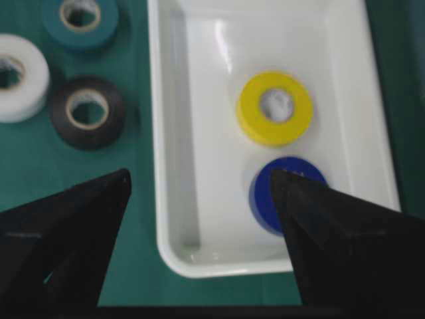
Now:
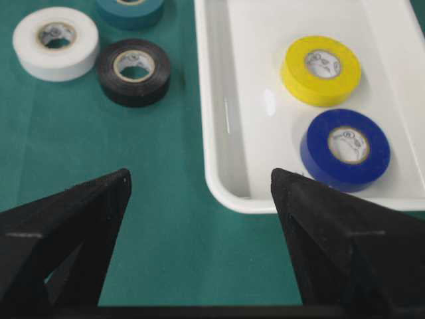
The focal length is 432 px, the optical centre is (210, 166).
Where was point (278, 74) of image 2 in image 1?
[233, 109]
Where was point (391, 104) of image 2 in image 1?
[338, 143]
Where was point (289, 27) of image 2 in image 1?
[248, 53]
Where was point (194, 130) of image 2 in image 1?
[148, 175]
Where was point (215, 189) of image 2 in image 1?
[164, 255]
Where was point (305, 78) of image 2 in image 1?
[258, 122]
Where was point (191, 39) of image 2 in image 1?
[147, 68]
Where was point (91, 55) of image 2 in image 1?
[42, 96]
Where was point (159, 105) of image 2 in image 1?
[112, 147]
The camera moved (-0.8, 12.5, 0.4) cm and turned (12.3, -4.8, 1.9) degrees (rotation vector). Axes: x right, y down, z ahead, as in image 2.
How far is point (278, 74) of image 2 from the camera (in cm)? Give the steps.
Match in image 1: (233, 109)
Lens distortion: small
Without the rotation = (233, 109) rotated by (-12.3, 4.8, -1.9) degrees = (269, 201)
Shift in y = 201 − 74 = 127 px
Pixels from centre = 201 − 166 = 35 px
Depth = (focal length × move down − pixels from centre × move ahead) / shift = (432 × 12.5 − 35 × 0.4) / 127 = (5400 − 14) / 127 = 5386 / 127 = 42.4 cm
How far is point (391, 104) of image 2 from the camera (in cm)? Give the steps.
Match in image 1: (338, 143)
Lens distortion: small
Without the rotation = (338, 143) rotated by (-12.3, 4.8, -1.9) degrees = (381, 232)
Shift in y = 232 − 104 = 128 px
Pixels from centre = 232 − 166 = 66 px
Depth = (focal length × move down − pixels from centre × move ahead) / shift = (432 × 12.5 − 66 × 0.4) / 128 = (5400 − 26.4) / 128 = 5373.6 / 128 = 42.0 cm
